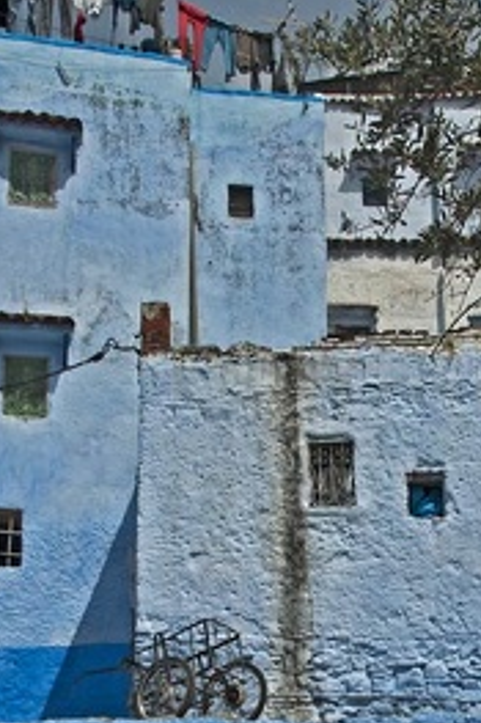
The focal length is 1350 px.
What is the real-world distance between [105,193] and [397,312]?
24.0 feet

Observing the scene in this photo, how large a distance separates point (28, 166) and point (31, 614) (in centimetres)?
884

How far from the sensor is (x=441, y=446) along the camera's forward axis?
1747cm

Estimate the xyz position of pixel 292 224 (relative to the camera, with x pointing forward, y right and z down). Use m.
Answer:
(28.28, 1.09, -2.79)

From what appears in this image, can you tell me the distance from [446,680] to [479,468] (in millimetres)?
2786

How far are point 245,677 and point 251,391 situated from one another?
3902 mm

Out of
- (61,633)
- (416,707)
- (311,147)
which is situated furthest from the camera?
(311,147)

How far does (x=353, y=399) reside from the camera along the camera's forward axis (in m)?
17.9

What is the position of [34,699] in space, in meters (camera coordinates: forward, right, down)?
(22.73, -3.53, 5.75)

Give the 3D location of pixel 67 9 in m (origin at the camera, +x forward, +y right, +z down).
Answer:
(29.26, -3.52, -7.15)

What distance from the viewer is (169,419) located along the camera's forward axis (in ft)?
59.0

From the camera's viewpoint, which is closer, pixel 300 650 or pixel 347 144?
pixel 300 650

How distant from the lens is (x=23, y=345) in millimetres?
25578

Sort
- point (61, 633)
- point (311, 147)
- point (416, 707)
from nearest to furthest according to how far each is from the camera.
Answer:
point (416, 707) < point (61, 633) < point (311, 147)

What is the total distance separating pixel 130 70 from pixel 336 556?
14035 millimetres

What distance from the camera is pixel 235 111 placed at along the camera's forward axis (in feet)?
95.7

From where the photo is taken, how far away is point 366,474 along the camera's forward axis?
17.5 metres

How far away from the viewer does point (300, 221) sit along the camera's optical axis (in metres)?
28.3

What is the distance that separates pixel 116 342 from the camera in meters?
25.8

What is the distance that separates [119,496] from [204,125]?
28.6 ft

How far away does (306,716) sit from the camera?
1633 centimetres

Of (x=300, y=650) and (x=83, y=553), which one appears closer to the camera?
(x=300, y=650)

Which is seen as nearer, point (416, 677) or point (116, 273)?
point (416, 677)
